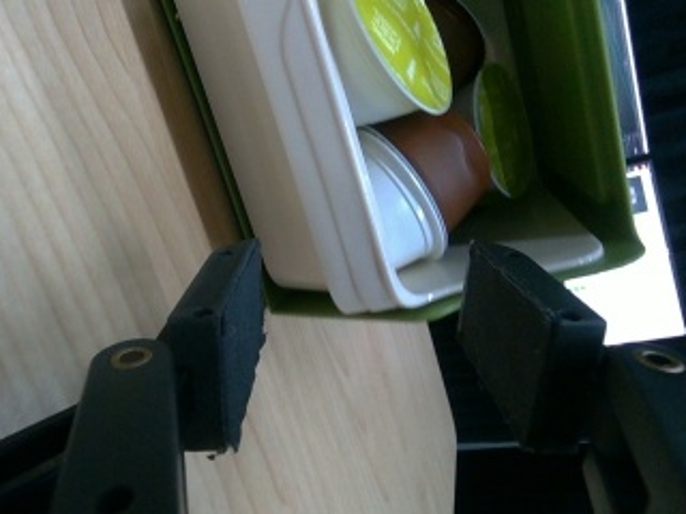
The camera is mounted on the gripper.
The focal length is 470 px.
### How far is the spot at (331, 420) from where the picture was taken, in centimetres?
22.5 centimetres

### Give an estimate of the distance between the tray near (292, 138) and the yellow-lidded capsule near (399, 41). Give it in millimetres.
40 millimetres

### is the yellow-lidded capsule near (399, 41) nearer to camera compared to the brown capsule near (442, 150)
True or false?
true

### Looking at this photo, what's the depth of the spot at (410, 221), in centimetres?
14.5 centimetres

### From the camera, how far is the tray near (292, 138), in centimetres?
12.7 centimetres

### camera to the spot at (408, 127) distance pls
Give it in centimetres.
14.8 centimetres

